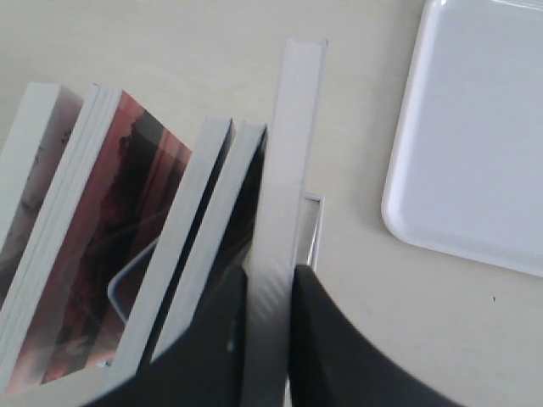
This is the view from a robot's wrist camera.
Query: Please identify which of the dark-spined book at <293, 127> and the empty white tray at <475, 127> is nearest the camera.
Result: The dark-spined book.
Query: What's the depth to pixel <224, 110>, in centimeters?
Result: Around 41.9 cm.
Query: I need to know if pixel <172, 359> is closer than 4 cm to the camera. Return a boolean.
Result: False
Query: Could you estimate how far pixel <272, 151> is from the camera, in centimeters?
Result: Around 10.8 cm.
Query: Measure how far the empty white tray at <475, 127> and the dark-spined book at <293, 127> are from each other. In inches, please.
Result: Around 13.2 in.
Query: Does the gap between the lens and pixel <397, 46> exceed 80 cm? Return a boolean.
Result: False
